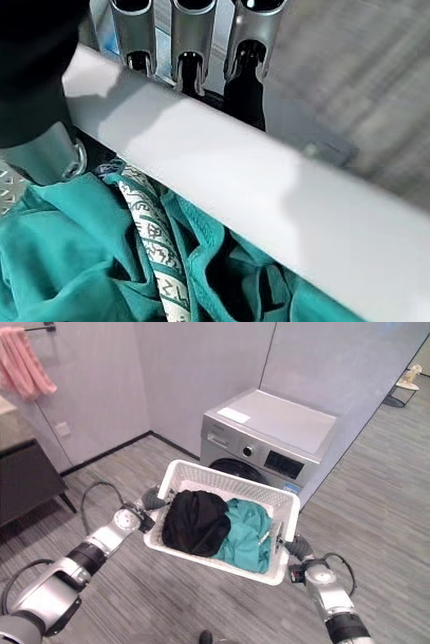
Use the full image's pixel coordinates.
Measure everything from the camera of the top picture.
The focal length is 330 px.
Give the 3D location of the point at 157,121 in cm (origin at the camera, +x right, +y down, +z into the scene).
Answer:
(-1.7, -1.2, 9.5)

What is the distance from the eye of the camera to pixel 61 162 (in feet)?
0.278

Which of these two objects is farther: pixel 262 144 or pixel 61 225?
pixel 61 225

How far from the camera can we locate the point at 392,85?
86.5 cm

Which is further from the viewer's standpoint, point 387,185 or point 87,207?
point 387,185

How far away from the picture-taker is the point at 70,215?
14.6 centimetres

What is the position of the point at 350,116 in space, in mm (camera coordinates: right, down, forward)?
(341, -114, 922)

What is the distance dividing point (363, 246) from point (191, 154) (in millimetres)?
46

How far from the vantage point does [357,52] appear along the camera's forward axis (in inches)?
37.97

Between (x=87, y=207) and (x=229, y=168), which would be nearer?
(x=229, y=168)

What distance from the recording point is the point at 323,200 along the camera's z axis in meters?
0.084

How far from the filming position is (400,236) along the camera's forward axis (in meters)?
0.080

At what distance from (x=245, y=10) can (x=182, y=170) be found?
0.057 metres

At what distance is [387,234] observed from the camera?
0.081 metres

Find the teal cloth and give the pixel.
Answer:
(108, 298)

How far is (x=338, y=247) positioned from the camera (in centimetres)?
8.2

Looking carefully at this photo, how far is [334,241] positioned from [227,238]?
5.1 centimetres

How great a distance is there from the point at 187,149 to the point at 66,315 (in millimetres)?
80
